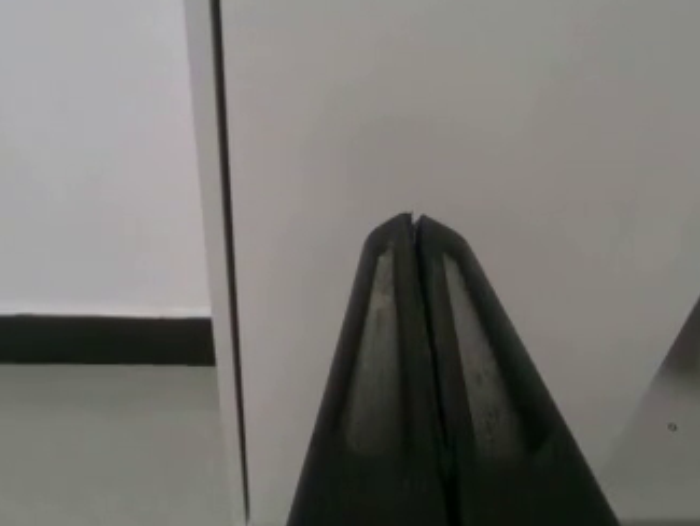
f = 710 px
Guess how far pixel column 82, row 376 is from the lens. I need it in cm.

about 70.6 cm

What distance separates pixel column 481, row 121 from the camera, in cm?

about 26.5 cm

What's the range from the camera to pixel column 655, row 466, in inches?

about 21.7 in

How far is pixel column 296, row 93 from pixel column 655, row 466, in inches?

about 17.9 in

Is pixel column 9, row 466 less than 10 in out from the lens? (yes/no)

no

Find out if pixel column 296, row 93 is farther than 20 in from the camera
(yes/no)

no

